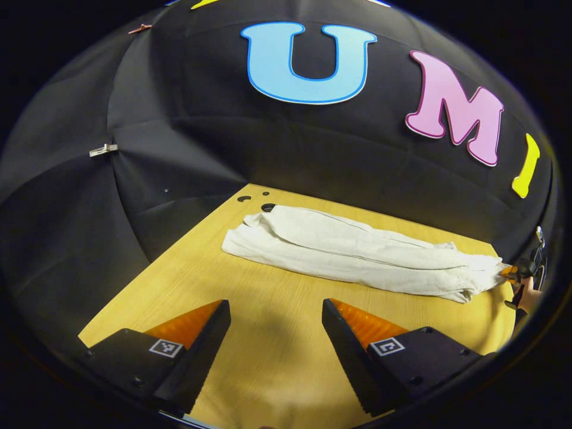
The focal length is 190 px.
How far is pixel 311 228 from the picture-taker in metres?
0.49

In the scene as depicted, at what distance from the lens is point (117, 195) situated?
0.50 meters

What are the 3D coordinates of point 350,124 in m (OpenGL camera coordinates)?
(0.164, 0.255, -0.409)

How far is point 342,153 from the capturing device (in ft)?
1.58

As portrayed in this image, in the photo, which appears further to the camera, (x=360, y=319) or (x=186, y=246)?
(x=186, y=246)

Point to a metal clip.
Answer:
[103,150]

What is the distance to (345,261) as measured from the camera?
387mm

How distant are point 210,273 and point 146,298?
141mm

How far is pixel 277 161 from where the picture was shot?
57.6cm

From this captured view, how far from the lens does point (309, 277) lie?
13.92 inches

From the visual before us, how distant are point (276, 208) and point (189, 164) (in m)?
0.37

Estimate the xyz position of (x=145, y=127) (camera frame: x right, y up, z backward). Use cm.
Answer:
(-48.1, 35.2, -46.3)

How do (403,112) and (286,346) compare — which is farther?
(403,112)

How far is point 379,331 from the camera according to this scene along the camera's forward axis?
8.8 cm

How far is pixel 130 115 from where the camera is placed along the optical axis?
410mm

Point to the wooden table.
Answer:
(252, 369)

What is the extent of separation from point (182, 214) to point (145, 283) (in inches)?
18.15

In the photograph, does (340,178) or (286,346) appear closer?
(286,346)

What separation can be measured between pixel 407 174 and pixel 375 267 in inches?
12.35
